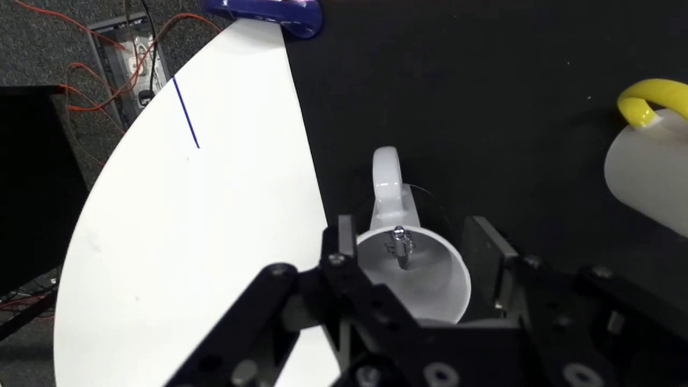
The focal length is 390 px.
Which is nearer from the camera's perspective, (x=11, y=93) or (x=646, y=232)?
(x=646, y=232)

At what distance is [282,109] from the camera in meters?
0.332

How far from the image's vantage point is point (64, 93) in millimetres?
1128

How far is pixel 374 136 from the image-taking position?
33.1 cm

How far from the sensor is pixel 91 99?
3.696 ft

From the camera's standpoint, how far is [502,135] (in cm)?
31.9

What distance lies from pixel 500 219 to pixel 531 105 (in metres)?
0.099

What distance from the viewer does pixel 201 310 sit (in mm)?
416

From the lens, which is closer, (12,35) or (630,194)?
(630,194)

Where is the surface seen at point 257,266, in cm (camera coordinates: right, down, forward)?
(-8.7, 7.2, 38.9)

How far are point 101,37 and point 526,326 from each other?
1276 mm

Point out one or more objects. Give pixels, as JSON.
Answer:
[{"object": "pen", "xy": [401, 248]}]

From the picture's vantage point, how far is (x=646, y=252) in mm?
339

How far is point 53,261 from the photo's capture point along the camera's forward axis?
1.090 metres

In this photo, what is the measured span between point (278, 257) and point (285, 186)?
0.075 meters

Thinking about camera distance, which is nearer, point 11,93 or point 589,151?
point 589,151

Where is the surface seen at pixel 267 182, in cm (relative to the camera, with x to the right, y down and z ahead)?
(-7.1, -1.1, 35.7)

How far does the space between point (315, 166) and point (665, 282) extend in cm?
32.4
